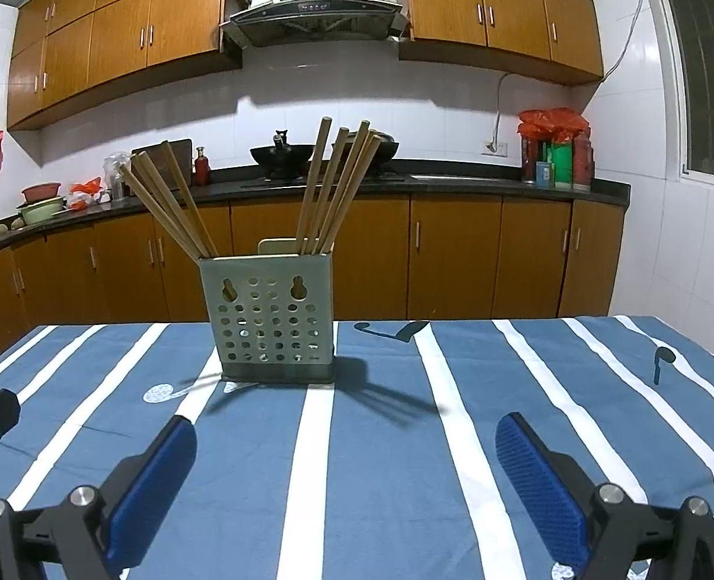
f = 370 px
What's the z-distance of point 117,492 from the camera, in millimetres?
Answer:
62 millimetres
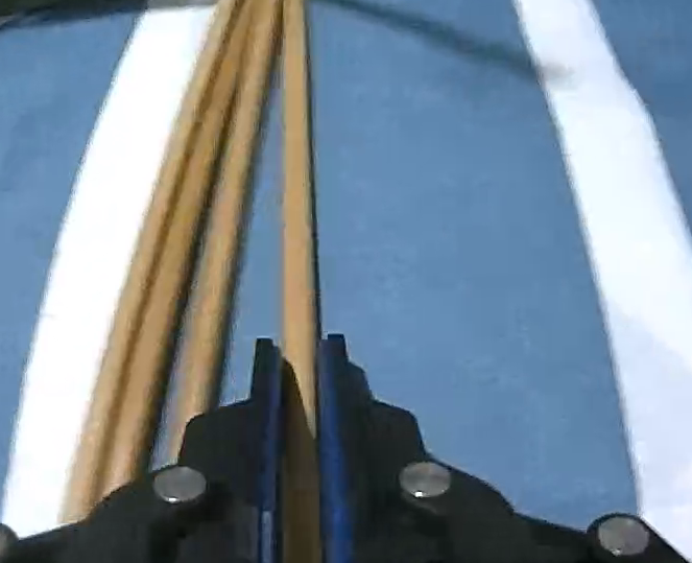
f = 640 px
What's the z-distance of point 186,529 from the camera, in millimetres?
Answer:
73 millimetres
